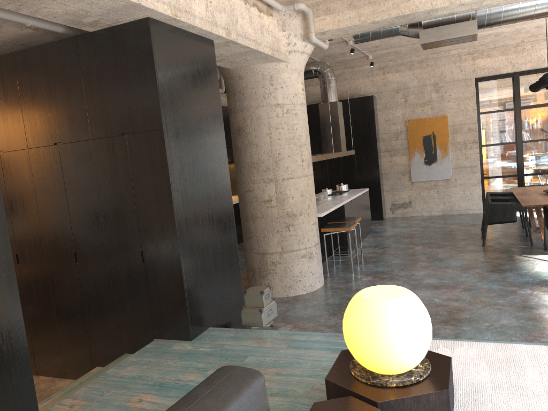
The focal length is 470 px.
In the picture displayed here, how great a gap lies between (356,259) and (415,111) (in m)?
5.09

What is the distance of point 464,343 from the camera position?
326 cm

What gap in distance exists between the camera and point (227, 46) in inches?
190

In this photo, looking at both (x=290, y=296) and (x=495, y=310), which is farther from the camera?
(x=290, y=296)

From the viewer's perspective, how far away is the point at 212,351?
142 inches

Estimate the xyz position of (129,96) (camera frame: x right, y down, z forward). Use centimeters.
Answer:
(-115, -87, 376)

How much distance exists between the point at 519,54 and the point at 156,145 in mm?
9589

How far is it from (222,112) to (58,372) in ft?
22.0

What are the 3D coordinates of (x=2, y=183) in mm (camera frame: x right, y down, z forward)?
(-2532, -202, 4433)

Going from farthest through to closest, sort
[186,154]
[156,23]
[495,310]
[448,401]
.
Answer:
[495,310]
[186,154]
[156,23]
[448,401]

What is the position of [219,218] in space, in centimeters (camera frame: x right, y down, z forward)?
(-51, 12, 441)

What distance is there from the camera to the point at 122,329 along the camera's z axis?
413cm

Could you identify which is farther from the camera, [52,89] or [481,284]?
[481,284]

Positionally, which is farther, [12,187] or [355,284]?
[355,284]

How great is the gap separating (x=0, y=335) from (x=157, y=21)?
8.30ft

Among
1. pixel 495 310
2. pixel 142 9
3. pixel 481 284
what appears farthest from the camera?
pixel 481 284

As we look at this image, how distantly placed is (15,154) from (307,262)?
3663mm

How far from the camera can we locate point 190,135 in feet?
13.3

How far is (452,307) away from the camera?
17.2 ft

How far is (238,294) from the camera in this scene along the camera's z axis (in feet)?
15.3

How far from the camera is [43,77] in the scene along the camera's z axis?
407 cm

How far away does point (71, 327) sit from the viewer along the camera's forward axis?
4.36m

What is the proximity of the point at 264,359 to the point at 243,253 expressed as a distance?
6041mm
